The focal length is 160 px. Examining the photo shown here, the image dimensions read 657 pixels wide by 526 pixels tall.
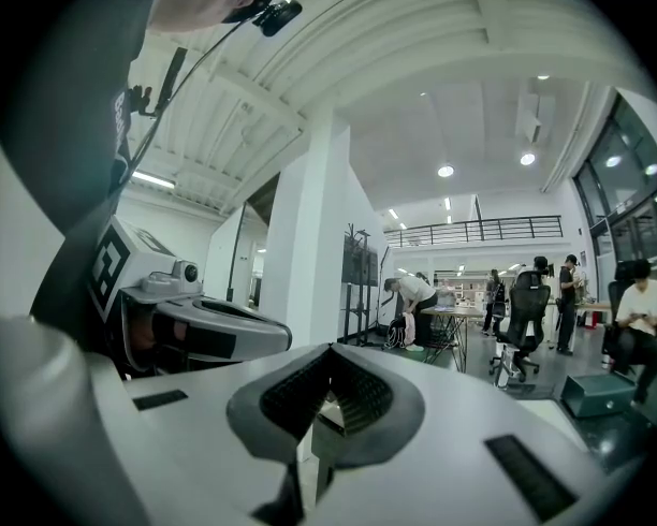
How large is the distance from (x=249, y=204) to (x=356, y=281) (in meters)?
2.50

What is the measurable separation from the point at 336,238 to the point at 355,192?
245.9cm

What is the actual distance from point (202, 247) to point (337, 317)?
3542mm

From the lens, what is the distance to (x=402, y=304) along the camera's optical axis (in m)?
3.04

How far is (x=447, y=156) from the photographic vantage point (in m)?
4.28

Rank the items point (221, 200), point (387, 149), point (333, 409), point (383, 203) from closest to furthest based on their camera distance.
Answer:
point (333, 409) → point (221, 200) → point (387, 149) → point (383, 203)

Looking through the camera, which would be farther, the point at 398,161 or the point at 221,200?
the point at 398,161

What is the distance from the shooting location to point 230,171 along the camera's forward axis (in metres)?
2.23

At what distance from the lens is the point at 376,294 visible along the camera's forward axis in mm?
3114

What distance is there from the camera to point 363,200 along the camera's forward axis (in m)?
3.29

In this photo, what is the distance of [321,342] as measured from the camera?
86.3cm

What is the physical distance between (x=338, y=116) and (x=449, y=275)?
6685 millimetres

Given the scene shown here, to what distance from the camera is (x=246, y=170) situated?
2225 millimetres

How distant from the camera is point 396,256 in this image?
6.49 meters

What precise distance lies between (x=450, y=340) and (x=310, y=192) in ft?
10.49

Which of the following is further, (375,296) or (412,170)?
(412,170)

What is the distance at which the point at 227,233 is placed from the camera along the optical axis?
45.59 inches

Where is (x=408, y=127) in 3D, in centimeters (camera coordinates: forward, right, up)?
(348.2, 222.7, 384.3)

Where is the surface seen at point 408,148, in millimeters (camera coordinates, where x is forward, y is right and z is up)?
(4252, 2553, 3698)

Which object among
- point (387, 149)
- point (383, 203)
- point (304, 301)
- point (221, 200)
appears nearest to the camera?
point (304, 301)

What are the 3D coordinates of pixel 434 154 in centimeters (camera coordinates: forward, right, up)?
(434.6, 361.6, 377.5)

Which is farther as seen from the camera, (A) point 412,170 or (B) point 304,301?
(A) point 412,170

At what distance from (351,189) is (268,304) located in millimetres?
2483
